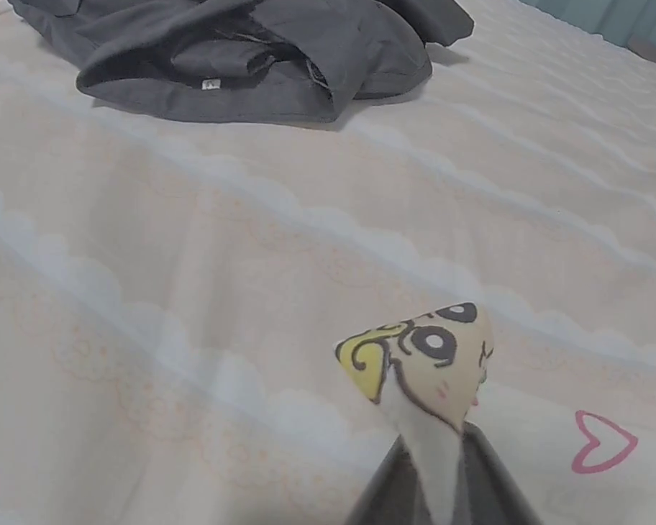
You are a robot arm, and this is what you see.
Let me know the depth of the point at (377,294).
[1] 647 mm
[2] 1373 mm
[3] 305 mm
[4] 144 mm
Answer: [4]
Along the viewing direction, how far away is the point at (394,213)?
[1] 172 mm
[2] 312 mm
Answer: [1]
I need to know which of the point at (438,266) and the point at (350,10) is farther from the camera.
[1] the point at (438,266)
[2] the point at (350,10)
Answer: [2]
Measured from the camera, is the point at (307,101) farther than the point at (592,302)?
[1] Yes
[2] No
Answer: [1]
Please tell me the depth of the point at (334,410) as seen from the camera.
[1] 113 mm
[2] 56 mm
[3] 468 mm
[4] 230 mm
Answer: [1]
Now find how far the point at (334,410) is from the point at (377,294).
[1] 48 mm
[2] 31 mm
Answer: [1]
